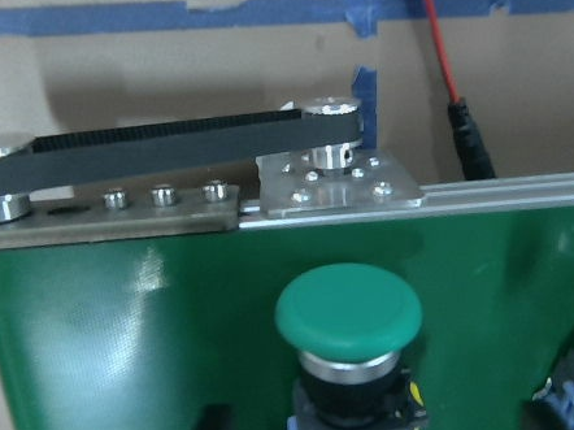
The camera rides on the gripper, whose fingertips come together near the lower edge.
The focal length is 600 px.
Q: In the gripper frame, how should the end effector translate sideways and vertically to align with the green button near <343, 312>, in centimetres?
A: 0.8 left and 3.0 up
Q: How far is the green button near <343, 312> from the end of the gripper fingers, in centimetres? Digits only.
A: 3.1
